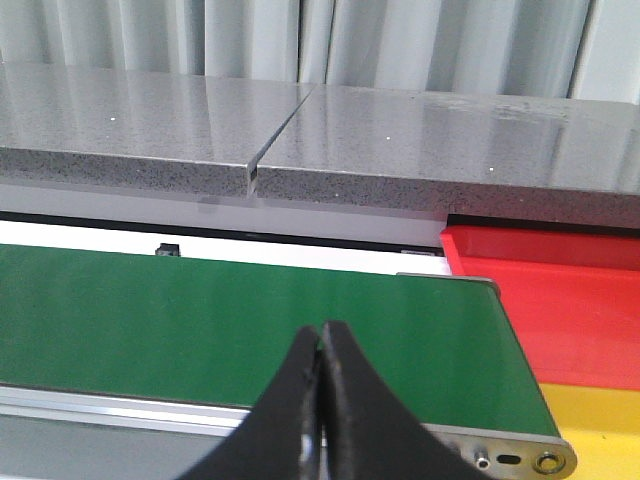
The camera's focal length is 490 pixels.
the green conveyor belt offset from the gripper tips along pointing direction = 17.6 centimeters.
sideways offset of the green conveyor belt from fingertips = Left: 14.5 centimeters.
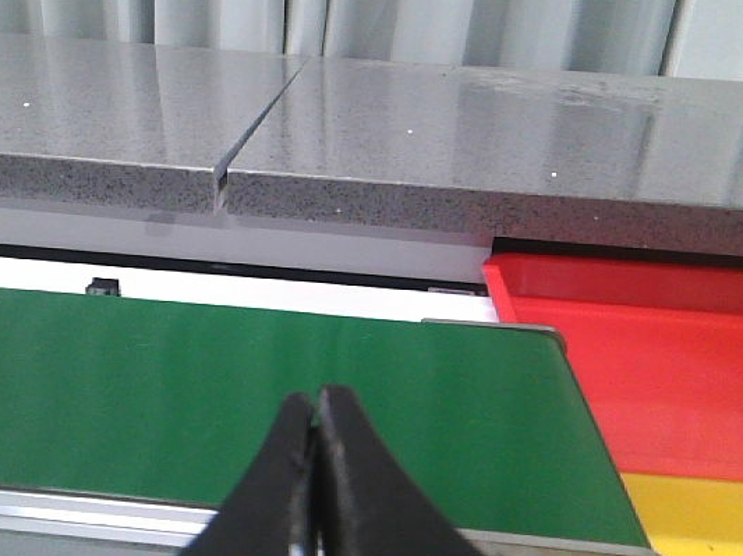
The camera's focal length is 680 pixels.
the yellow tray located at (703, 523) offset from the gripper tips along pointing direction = 17.6 centimeters.
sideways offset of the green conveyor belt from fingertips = Left: 14.5 centimeters.
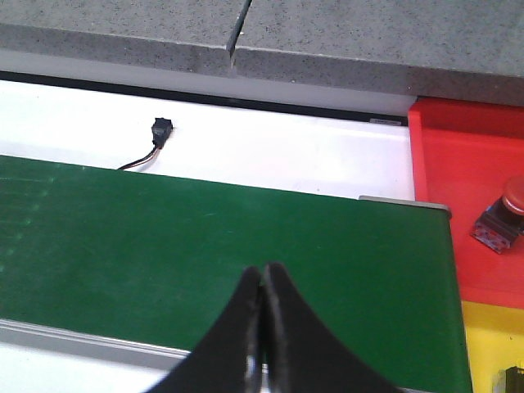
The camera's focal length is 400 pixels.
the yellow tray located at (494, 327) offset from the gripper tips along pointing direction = 19.2 centimeters.
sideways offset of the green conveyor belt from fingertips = Left: 10.3 centimeters.
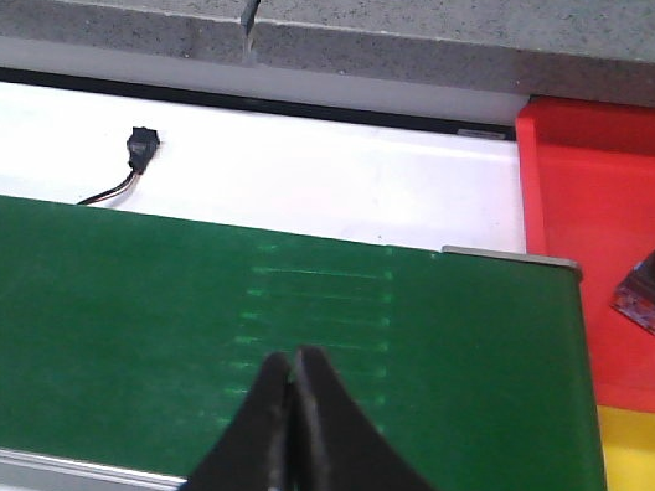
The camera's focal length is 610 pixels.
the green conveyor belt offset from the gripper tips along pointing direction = 18.7 centimeters.
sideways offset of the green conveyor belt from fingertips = Left: 10.7 centimeters.
